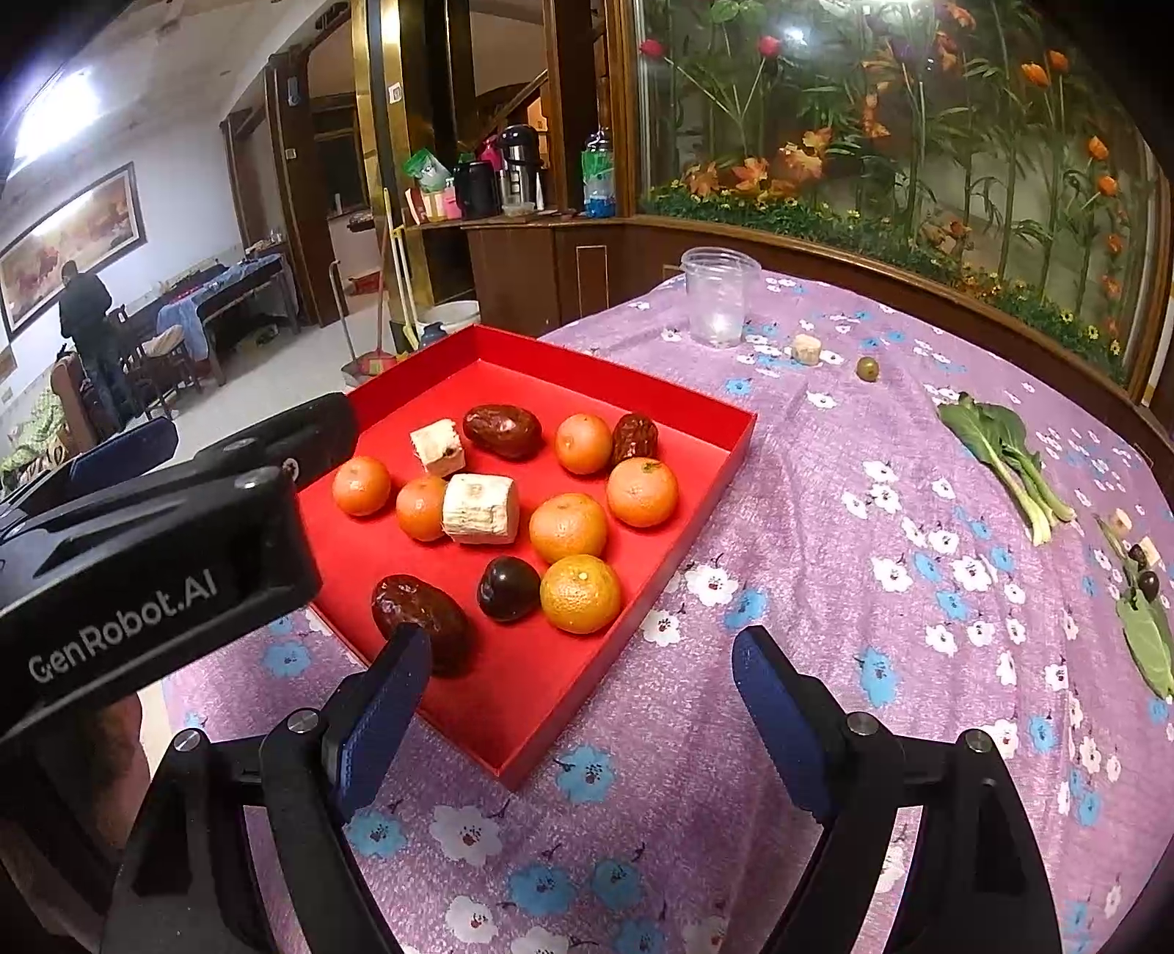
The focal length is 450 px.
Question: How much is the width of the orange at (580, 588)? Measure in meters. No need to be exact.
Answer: 0.03m.

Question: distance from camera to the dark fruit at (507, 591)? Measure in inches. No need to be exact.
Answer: 7in.

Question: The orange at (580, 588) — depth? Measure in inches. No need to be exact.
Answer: 7in.

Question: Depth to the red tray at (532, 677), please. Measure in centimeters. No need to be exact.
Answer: 17cm.

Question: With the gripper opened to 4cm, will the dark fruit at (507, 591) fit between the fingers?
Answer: Yes.

